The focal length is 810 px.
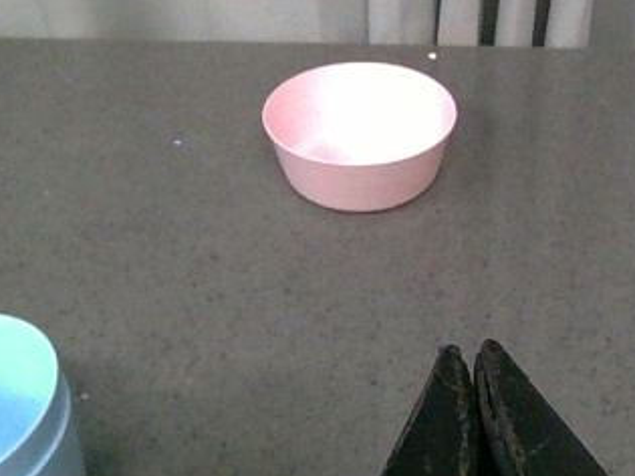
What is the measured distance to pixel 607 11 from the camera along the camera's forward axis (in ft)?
2.08

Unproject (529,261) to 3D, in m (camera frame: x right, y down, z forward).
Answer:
(0.119, 0.013, 0.443)

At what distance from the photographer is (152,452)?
0.36 metres

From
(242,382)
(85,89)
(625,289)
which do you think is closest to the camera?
(242,382)

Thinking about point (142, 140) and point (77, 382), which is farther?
point (142, 140)

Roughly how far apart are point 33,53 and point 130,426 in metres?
0.41

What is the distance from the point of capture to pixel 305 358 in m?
0.40

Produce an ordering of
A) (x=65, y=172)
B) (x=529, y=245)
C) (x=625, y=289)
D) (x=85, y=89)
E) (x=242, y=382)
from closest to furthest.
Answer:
(x=242, y=382) < (x=625, y=289) < (x=529, y=245) < (x=65, y=172) < (x=85, y=89)

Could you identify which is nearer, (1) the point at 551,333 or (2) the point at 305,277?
(1) the point at 551,333

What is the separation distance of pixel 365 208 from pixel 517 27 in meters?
0.26

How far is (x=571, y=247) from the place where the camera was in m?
0.45

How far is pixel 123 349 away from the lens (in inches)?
16.27

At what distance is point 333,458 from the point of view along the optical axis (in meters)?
0.35

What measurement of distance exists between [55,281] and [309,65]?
0.28 metres

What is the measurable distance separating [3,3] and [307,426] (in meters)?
0.50

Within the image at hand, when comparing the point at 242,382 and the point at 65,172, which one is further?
the point at 65,172

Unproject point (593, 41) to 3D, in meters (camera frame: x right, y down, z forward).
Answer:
(0.233, -0.166, 0.650)

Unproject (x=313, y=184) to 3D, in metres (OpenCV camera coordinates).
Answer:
(-0.002, -0.032, 0.475)

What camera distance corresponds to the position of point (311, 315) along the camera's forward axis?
16.60 inches

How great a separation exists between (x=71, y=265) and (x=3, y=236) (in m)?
0.05

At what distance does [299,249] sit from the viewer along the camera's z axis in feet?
1.52

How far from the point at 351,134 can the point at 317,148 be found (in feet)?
0.09

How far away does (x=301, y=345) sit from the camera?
0.41 m
